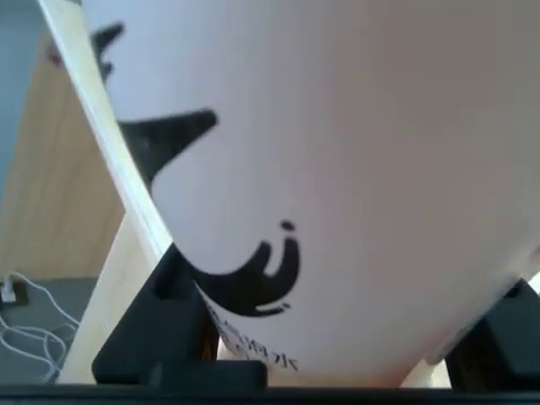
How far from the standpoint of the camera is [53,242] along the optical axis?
4.252 feet

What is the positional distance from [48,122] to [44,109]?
38 mm

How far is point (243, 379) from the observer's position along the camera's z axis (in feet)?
0.203

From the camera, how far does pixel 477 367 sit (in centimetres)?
7.2

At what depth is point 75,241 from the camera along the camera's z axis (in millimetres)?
1326

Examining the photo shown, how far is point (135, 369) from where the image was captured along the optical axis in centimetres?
6.7

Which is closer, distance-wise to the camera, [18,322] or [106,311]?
[106,311]

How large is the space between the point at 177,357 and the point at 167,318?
0.034 ft

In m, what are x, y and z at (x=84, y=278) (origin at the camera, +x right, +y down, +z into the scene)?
(-0.693, 0.287, 1.440)

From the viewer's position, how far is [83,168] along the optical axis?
3.870 feet

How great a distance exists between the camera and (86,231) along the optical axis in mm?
1316

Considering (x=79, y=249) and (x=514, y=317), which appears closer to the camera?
(x=514, y=317)

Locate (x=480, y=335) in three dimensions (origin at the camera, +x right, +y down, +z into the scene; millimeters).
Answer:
(43, 27, 71)

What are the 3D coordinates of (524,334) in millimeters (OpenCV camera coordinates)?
(49, 25, 66)

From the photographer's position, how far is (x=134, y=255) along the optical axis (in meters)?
0.402

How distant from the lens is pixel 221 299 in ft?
0.222

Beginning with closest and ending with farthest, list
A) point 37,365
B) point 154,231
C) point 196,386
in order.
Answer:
1. point 196,386
2. point 154,231
3. point 37,365

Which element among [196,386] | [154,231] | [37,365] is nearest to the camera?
[196,386]

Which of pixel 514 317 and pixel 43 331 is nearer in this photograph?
pixel 514 317

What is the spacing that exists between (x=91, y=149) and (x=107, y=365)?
47.64 inches

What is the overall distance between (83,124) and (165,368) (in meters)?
1.181

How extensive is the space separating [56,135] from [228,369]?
1.208m

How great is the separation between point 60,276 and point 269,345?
1.543 m
